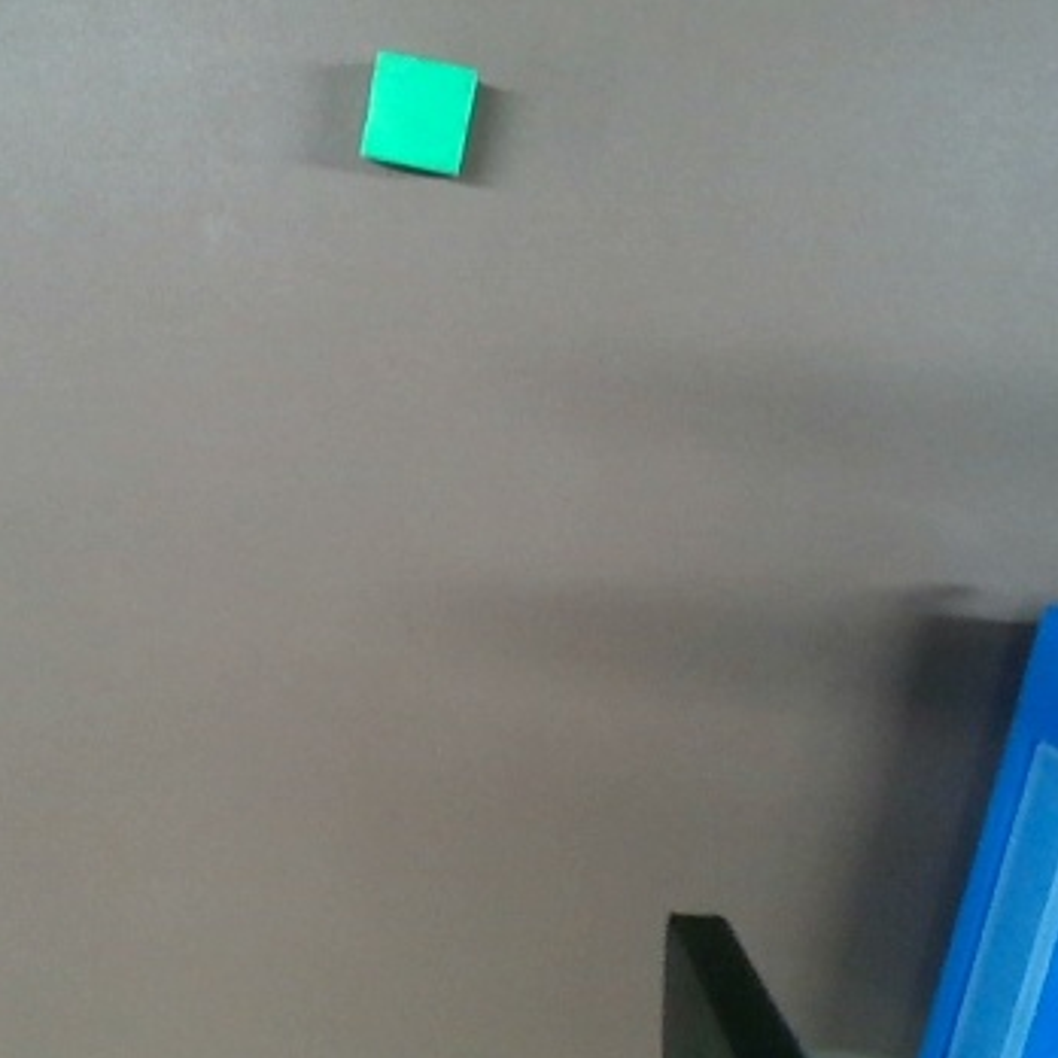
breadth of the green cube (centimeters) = 3.4
